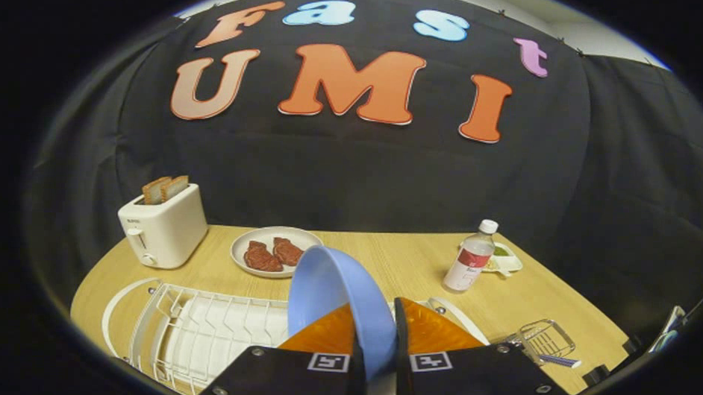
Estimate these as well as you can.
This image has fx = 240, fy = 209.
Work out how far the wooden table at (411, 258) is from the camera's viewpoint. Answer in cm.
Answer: About 54 cm.
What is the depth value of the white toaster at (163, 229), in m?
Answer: The depth is 0.36 m.
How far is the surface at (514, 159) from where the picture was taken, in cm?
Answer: The camera is 64 cm from the surface at (514, 159).
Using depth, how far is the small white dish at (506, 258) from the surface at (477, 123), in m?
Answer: Straight line: 0.44 m.
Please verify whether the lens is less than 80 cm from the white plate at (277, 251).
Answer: yep
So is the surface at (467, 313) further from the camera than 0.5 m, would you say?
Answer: nope
